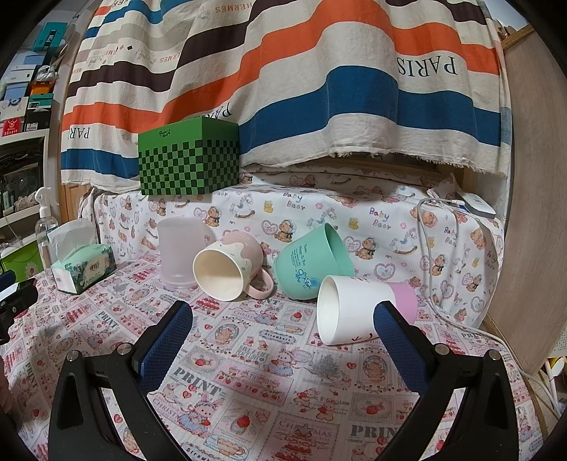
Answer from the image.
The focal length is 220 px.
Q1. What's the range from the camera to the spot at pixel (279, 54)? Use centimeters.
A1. Roughly 26.4 centimeters

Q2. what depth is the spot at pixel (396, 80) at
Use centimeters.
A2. Roughly 21.4 centimeters

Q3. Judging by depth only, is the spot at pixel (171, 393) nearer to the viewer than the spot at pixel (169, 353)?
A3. No

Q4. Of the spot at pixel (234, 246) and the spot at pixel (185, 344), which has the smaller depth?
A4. The spot at pixel (185, 344)

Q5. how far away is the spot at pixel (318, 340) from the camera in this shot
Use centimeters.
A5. Roughly 23.8 centimeters

